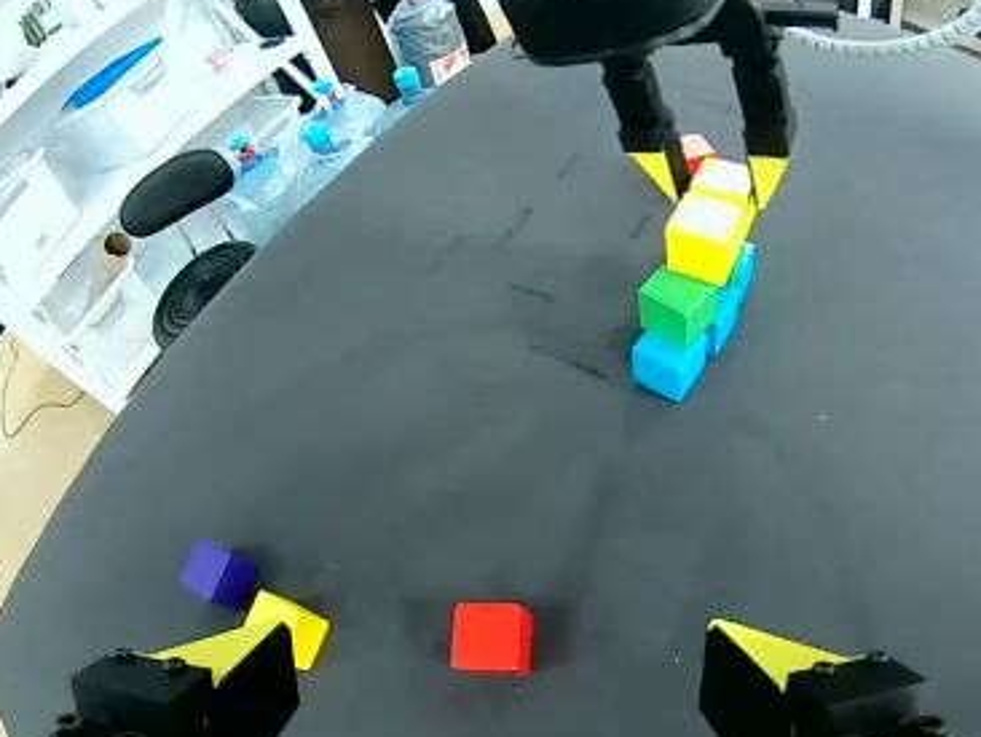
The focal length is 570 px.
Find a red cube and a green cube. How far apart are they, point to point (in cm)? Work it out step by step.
Red cube: pixel (489, 631), depth ~ 23.4 cm
Green cube: pixel (674, 304), depth ~ 25.8 cm
Offset across the image ~ 17.2 cm
Depth offset = 25.8 - 23.4 = 2.4 cm
Total distance = sqrt(offset across the image**2 + depth offset**2) = sqrt(17.2**2 + 2.4**2) = 17.4 cm
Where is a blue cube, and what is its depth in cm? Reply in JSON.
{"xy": [668, 368], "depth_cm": 27.8}
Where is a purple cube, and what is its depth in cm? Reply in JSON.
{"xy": [215, 572], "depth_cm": 27.9}
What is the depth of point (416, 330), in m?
0.366
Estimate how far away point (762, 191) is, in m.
0.241
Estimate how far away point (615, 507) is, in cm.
27.8
